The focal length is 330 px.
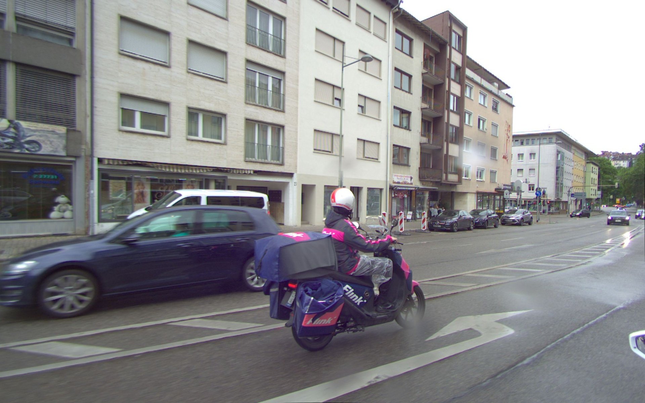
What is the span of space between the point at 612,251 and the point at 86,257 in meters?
15.3

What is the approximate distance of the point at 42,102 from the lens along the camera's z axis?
11998 millimetres

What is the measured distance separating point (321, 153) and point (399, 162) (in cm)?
896

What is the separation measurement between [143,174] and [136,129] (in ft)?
5.93

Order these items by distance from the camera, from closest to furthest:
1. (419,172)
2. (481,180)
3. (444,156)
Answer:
(419,172) < (444,156) < (481,180)

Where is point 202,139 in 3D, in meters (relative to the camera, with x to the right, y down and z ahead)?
(-5.75, -2.91, 15.47)

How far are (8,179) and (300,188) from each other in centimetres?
1534

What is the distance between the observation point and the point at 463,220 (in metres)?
23.0

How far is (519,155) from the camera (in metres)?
66.9

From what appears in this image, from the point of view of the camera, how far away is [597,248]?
478 inches

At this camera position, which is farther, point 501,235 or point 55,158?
point 501,235

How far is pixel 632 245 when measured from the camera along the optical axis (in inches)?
532

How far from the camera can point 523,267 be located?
8.05m

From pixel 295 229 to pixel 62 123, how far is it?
12946mm

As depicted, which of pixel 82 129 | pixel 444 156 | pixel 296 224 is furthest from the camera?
pixel 444 156

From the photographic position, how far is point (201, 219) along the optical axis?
5621mm

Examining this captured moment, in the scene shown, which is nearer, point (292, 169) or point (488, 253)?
point (488, 253)

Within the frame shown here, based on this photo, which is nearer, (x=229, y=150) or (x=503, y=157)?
(x=229, y=150)

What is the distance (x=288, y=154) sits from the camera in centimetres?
1903

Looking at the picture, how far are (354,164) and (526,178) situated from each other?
57343mm

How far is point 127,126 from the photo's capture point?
43.8 feet

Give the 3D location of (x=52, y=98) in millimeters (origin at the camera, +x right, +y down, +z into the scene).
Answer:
(-9739, -3623, 11841)

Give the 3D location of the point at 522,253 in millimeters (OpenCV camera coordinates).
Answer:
(6411, 1535, 10715)
